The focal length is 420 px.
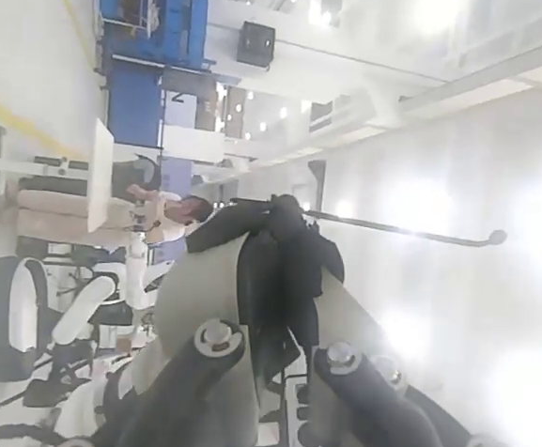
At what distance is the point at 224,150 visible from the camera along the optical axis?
848.6 cm

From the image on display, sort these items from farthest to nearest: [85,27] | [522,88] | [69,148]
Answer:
[522,88], [85,27], [69,148]

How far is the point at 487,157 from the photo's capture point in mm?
6703

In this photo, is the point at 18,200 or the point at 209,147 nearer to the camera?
the point at 18,200

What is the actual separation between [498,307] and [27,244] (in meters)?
5.990

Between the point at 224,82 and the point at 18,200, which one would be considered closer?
the point at 18,200

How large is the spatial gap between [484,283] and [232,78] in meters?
5.440

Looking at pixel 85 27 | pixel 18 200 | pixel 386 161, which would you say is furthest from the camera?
pixel 386 161

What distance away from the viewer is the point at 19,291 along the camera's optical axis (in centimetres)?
234.4

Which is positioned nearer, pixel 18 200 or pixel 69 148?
pixel 18 200

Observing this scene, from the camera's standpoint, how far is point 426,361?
22.775 ft

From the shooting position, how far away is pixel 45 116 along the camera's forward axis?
12.459 ft

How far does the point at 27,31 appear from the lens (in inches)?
127.33

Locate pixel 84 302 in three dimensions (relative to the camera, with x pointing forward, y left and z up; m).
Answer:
(2.539, 1.109, -0.490)

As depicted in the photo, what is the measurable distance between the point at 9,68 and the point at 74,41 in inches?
88.37

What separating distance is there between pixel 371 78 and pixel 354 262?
352.8 cm

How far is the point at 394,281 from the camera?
7509 millimetres

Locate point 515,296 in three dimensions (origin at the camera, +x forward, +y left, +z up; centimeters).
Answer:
(577.7, -352.4, -106.9)

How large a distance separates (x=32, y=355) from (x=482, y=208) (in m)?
6.378

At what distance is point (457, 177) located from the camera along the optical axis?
7.129m

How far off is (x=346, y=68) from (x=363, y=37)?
2.969ft

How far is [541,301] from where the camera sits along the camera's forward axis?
5386 mm

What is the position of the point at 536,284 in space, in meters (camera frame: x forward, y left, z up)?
(5.507, -3.656, -0.853)
